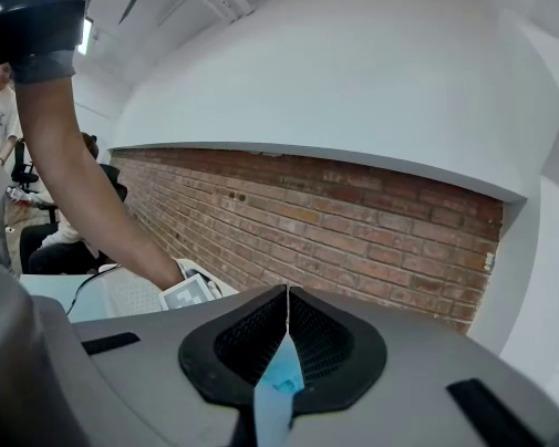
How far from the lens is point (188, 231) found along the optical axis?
1035 millimetres

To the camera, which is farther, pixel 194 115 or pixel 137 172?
pixel 137 172

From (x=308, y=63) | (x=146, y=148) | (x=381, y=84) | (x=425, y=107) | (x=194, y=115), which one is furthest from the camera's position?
(x=146, y=148)

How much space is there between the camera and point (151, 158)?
145.7 centimetres

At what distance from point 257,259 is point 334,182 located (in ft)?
1.576

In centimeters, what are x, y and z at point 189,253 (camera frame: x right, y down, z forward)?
(-58.1, 20.6, 102.8)

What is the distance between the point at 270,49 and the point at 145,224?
177.8 cm

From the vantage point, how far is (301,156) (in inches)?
26.61

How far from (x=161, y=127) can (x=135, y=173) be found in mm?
1031

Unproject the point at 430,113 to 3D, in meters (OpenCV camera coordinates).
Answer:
(0.472, -0.331, 0.343)

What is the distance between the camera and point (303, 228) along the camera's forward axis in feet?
2.195

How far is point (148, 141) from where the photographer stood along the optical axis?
3.949 feet

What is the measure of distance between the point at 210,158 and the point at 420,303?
1.252 meters

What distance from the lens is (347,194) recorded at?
0.587 m

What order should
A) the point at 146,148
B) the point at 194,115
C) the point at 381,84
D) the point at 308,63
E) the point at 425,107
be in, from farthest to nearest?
the point at 146,148, the point at 194,115, the point at 308,63, the point at 381,84, the point at 425,107

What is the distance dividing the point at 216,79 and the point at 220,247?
1.063 meters

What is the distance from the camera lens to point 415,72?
346 millimetres

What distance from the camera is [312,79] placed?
1.727 feet

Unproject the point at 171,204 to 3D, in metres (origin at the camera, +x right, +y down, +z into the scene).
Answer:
(-0.835, -0.132, 1.165)

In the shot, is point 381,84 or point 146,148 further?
point 146,148

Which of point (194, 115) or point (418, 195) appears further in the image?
point (194, 115)

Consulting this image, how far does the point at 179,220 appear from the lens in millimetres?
1095

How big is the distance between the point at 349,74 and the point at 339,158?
34.5cm
